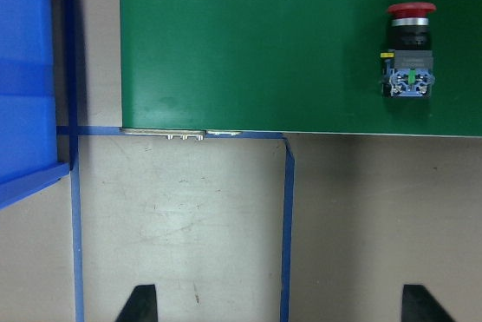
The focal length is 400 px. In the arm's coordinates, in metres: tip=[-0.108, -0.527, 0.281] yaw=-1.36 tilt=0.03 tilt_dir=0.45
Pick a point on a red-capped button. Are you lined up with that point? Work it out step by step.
Red-capped button: at (408, 9)
Going straight down, the gripper lands at: (266, 177)
Offset right in the image ≈ 0.120 m
Offset up in the image ≈ 0.156 m
Image right, in the arm's axes = (cos(yaw), sin(yaw)) = (cos(-1.36), sin(-1.36)) = (0.209, -0.978)
Image up, in the arm's axes = (-sin(yaw), cos(yaw)) = (0.978, 0.209)
Move = offset right × image right + offset up × image up = 0.120 × (0.209, -0.978) + 0.156 × (0.978, 0.209) = (0.178, -0.085) m
New position = tip + move = (-0.108, -0.527) + (0.178, -0.085) = (0.070, -0.612) m
Distance to move = √(0.178² + (-0.085)²) = 0.197 m
Lined up (within 0.02 m)? 0.197 ≥ 0.02, so no
